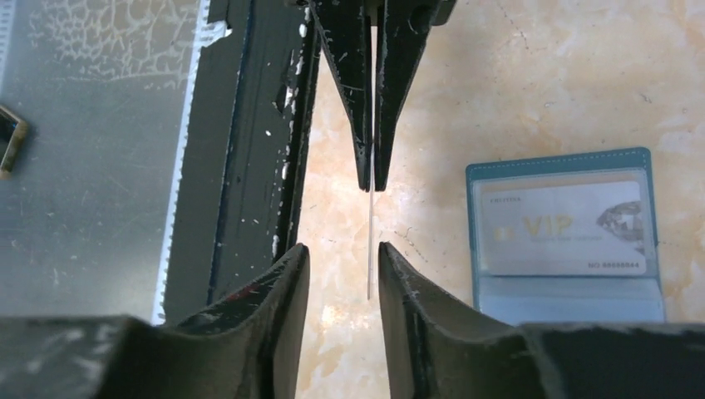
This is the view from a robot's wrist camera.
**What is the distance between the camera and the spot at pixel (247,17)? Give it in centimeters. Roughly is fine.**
Its depth is about 33 cm.

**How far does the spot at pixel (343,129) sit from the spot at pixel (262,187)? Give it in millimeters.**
It comes to 89 mm.

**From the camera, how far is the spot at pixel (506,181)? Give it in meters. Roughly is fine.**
It's about 0.23 m away.

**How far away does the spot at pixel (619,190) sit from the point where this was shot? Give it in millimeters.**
Depth: 207 mm.

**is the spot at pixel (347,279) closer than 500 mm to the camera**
yes

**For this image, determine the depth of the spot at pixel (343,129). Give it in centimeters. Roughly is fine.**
The camera is 29 cm from the spot at pixel (343,129).

